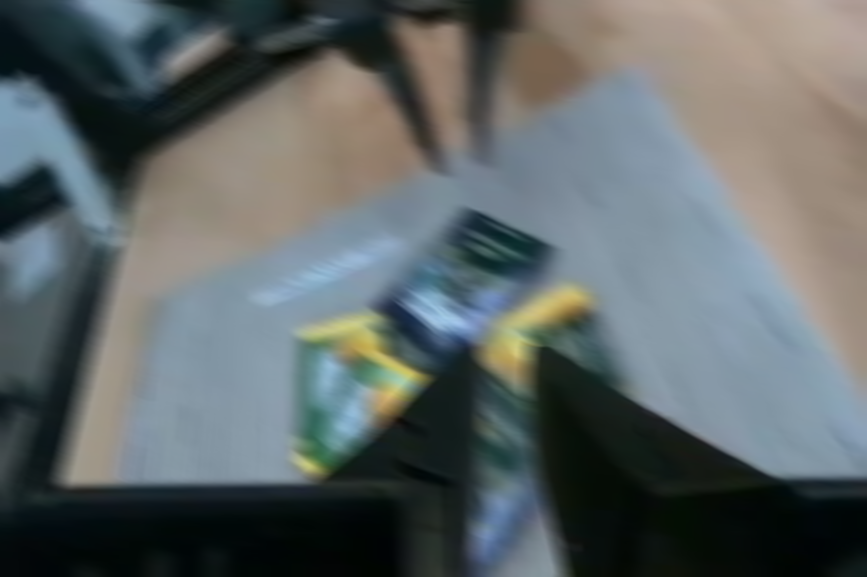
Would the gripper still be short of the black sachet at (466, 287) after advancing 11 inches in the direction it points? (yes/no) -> No
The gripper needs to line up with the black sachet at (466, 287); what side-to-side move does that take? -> 0.2 inches left
